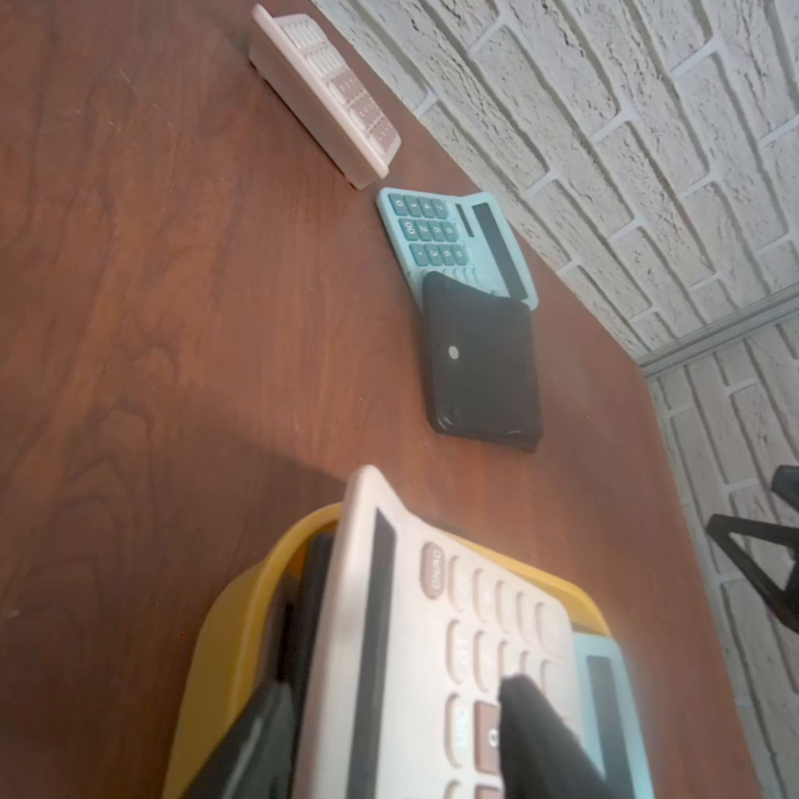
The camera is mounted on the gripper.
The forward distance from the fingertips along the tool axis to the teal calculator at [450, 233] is 38.0 cm.
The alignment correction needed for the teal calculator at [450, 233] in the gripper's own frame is 4.5 cm right and 3.3 cm up.
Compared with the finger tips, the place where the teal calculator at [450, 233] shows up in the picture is higher.
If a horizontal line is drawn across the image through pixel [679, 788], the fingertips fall above it.
